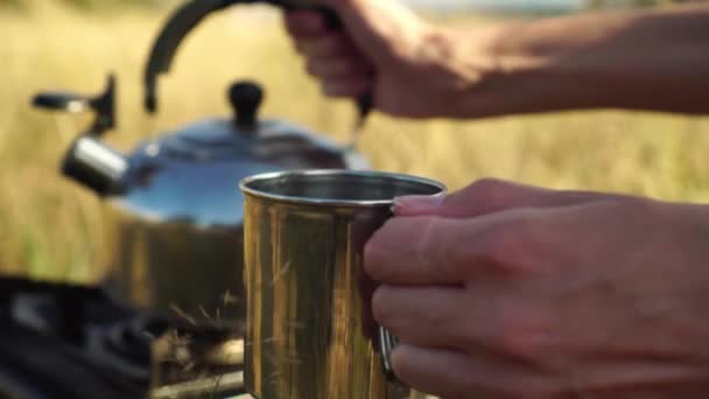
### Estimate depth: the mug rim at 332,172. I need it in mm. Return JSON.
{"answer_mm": 603}

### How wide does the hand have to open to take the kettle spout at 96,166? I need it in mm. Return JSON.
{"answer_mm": 32}

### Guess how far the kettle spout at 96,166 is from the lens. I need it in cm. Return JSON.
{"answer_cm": 99.6}

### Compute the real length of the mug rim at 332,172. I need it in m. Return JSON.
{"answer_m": 0.082}

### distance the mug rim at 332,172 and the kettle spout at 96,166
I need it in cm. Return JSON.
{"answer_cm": 42.9}

